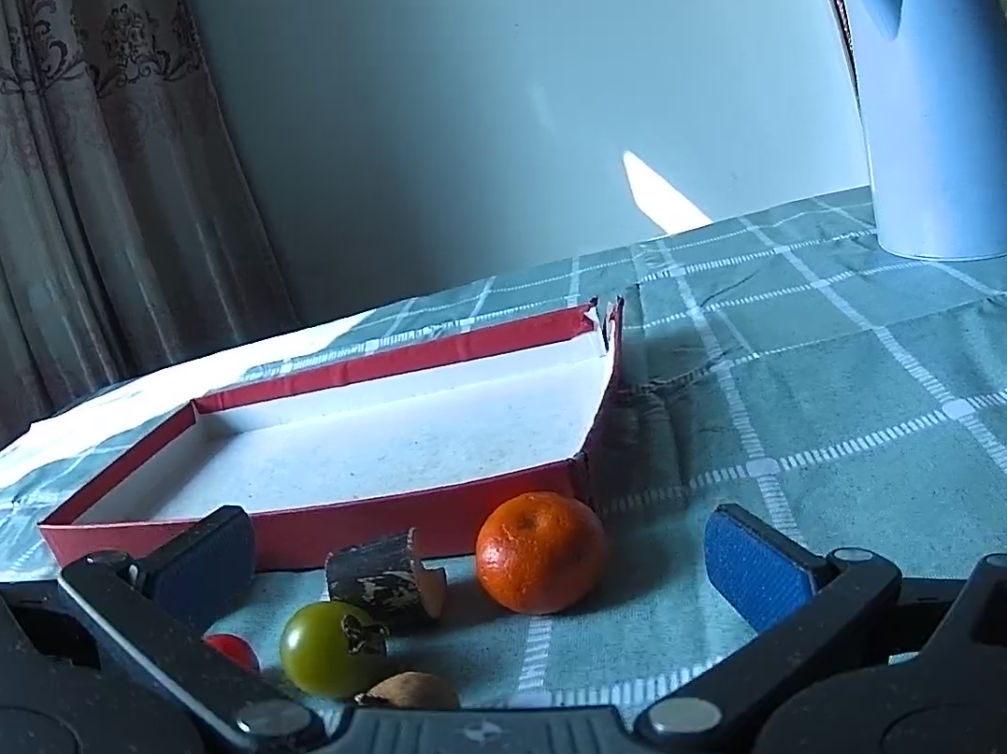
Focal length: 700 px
(1) To reach where the red box near [423, 437] sits, must the orange near [542, 550] move closer to the camera or farther from the camera?
Solution: farther
(2) To get to the green tomato near [329, 639], must the blue kettle near [942, 91] move right or left in the picture?
Solution: left
(3) Keeping the orange near [542, 550] where it is, which way must the blue kettle near [942, 91] be moved to reach it, right or left?
Solution: left
(4) The green tomato near [329, 639] is staying where it is; to get the blue kettle near [942, 91] there, must it go farther from the camera or closer to it?
Solution: closer
(5) The red box near [423, 437] doesn't move. Which way, right or left, does the blue kettle near [942, 91] need to travel in the image to reach it?
Solution: left
(6) To get the green tomato near [329, 639] onto the red box near [423, 437], is the required image direction down or up?
Solution: up
(7) Is the orange near [542, 550] over 2 centimetres across?
Solution: Yes
